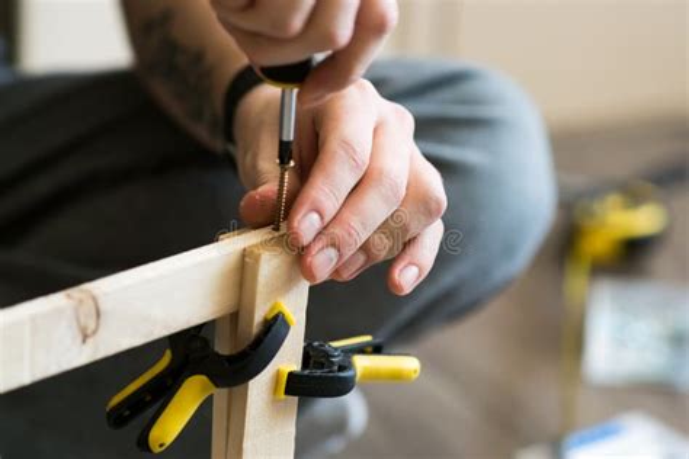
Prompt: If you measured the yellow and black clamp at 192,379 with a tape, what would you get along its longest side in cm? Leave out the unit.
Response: 10.5

